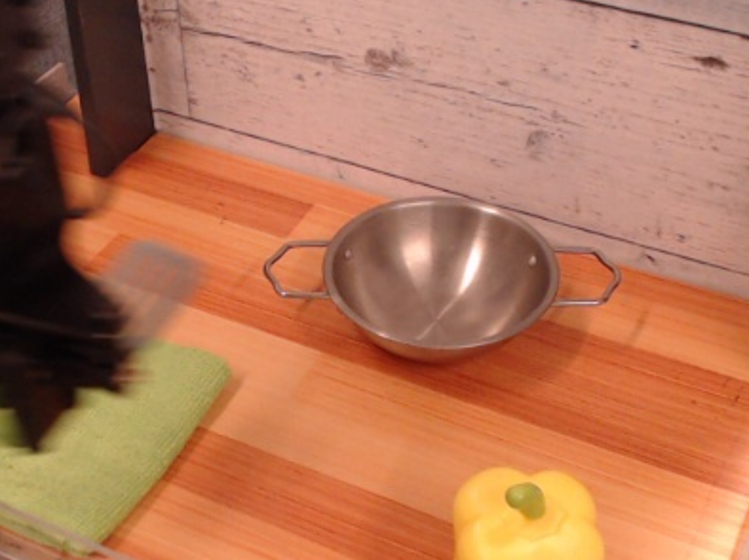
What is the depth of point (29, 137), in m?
0.316
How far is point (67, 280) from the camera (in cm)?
32.8
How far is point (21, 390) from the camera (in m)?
0.341
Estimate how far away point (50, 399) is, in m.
0.367
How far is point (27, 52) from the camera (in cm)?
29.8
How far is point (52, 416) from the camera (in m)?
0.372
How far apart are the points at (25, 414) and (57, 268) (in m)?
0.050
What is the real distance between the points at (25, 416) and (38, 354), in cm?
2.9
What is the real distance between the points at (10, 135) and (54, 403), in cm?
9.6
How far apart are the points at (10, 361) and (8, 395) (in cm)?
1.9
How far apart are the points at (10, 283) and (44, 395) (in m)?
0.037
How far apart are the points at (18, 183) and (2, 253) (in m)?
0.020
